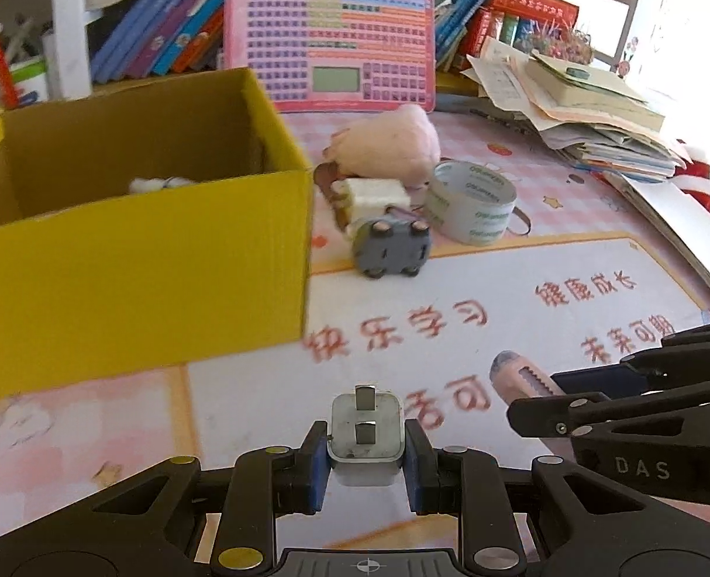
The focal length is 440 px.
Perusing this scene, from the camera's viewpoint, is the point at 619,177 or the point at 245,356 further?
the point at 619,177

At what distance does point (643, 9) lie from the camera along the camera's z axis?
0.580 meters

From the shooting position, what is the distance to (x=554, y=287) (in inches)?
13.84

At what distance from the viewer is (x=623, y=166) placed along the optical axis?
22.66 inches

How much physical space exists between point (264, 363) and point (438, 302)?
0.135 m

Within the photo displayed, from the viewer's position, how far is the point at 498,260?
36.9 centimetres

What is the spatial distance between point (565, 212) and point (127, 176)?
18.34 inches

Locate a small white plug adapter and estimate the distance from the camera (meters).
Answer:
[365,436], 0.129 meters

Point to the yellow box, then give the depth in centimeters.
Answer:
[106,267], 18.4 centimeters

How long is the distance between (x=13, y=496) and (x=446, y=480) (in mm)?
232

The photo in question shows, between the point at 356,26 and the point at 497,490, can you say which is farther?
the point at 356,26

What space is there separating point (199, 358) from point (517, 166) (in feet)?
1.549

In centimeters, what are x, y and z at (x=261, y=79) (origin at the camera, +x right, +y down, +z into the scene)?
(-12.9, -29.0, 54.5)

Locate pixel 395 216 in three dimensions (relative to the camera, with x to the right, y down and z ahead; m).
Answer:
(0.031, -0.056, 0.332)

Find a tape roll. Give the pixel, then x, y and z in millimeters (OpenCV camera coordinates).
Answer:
(471, 202), at (97, -73, 354)

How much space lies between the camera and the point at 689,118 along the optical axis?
1061 millimetres

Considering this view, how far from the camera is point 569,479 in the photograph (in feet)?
0.263

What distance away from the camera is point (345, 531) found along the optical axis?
0.188m

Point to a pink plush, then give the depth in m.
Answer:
[386, 144], 0.398 m

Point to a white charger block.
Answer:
(372, 199)

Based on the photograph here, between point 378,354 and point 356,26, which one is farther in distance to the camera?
point 356,26

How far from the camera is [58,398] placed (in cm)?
21.5

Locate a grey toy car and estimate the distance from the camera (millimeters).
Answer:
[390, 246], 314 millimeters
